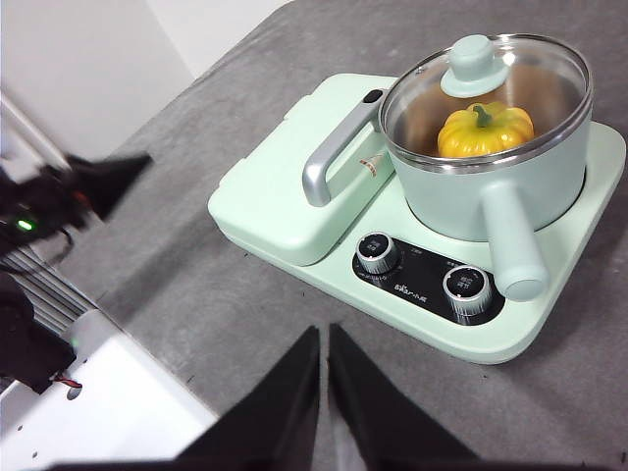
The spot at pixel (454, 185) and the pumpkin at (483, 128) are 3 inches apart.
The image puts the pumpkin at (483, 128) at a depth of 15 inches.
From the lens, the small steamer at (491, 186) is about 12 inches away.
The distance from the camera to the broad flat cover at (286, 186) comes out to 18 inches.
From the lens, the spot at pixel (53, 447) is about 18 inches away.
The range from the camera to the spot at pixel (596, 393) is 12 inches.
The camera is separated from the spot at pixel (428, 371) by 15 inches.
